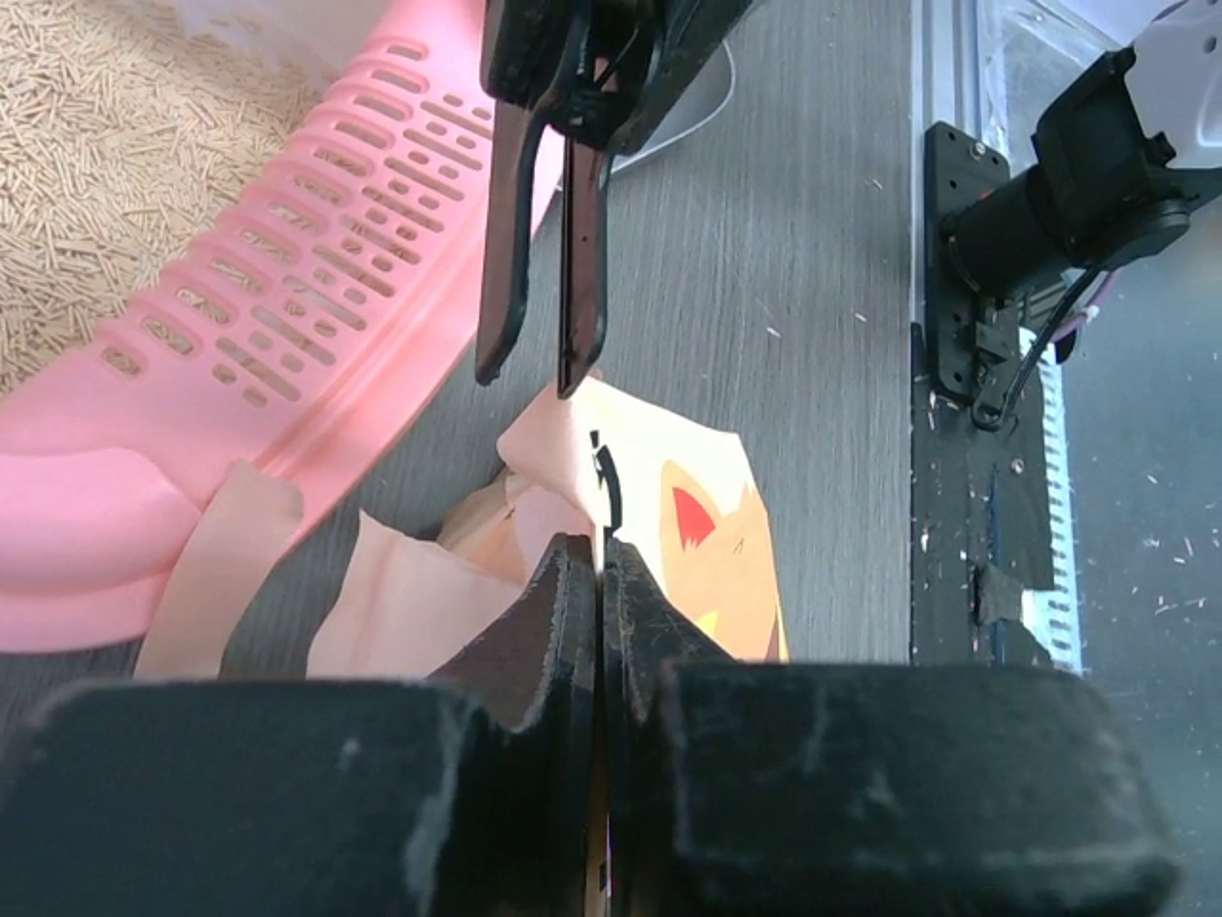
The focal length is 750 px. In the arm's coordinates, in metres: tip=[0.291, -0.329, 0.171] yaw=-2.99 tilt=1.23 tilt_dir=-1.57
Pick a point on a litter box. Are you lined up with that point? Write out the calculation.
Litter box: at (312, 319)
Going straight down, the gripper lands at: (444, 630)
Offset right in the picture ≈ -0.058 m
Offset up in the picture ≈ 0.069 m
Picture right, in the arm's axes = (cos(yaw), sin(yaw)) = (cos(-2.99), sin(-2.99)) = (-0.989, -0.151)
Picture up, in the arm's axes = (-sin(yaw), cos(yaw)) = (0.151, -0.989)
Move = offset right × picture right + offset up × picture up = -0.058 × (-0.989, -0.151) + 0.069 × (0.151, -0.989) = (0.068, -0.059) m
New position = tip + move = (0.291, -0.329) + (0.068, -0.059) = (0.359, -0.388) m
Distance to move = √(0.068² + (-0.059)²) = 0.090 m
Lined up (within 0.02 m)? 0.090 ≥ 0.02, so no
